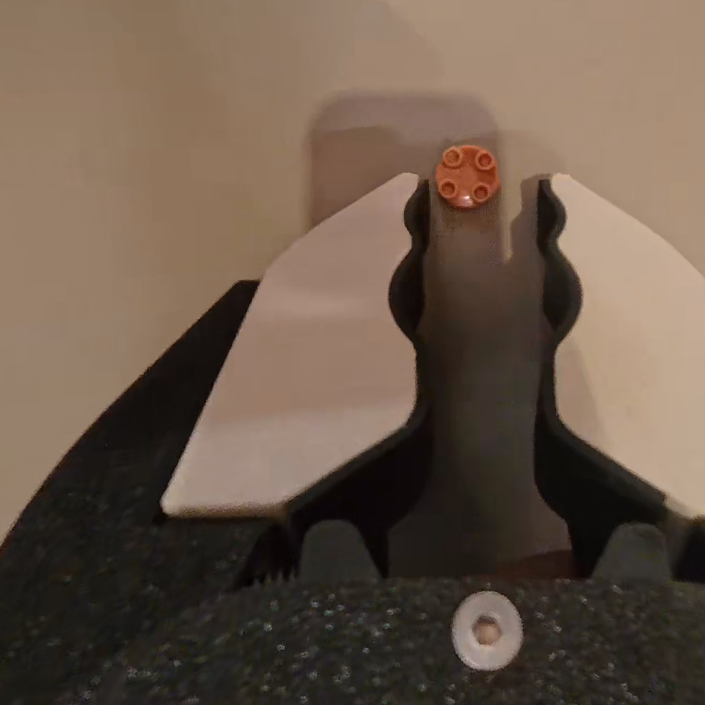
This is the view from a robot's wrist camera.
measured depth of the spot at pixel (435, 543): 15 cm
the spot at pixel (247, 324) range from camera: 9 cm
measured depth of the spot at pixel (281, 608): 6 cm
